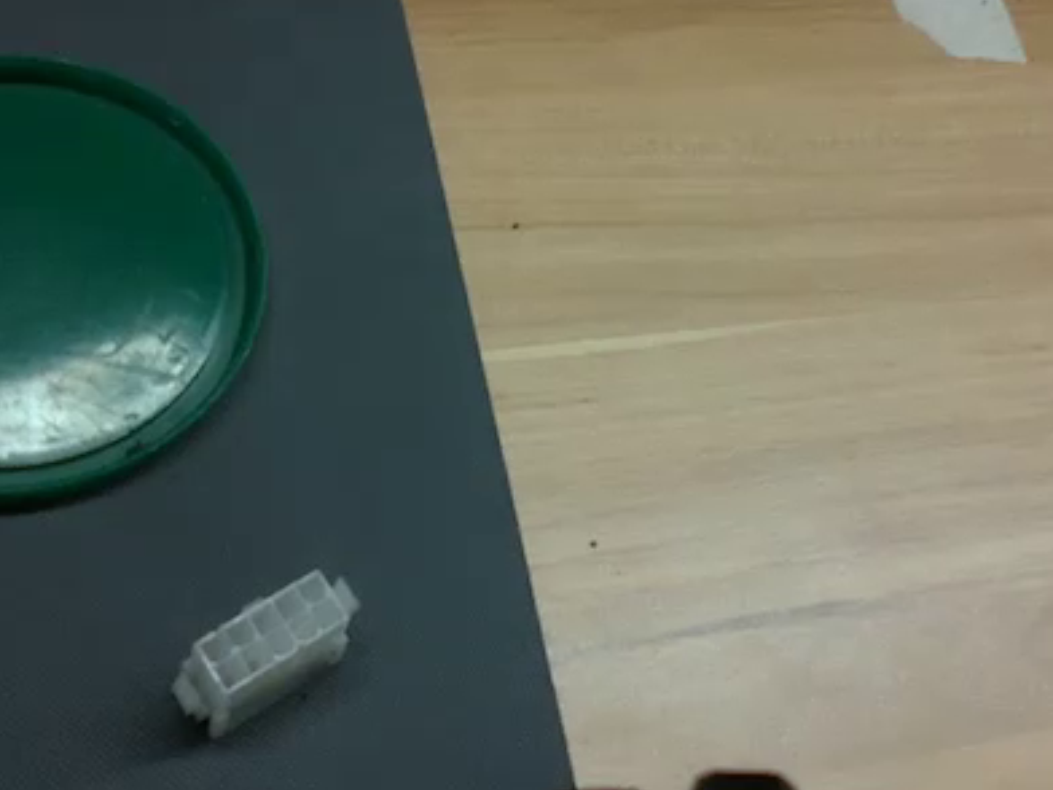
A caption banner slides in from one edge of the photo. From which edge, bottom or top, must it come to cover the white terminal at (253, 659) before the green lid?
bottom
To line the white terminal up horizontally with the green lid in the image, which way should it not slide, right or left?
right
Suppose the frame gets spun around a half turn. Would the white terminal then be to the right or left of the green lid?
left
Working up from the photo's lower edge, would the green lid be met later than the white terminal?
yes
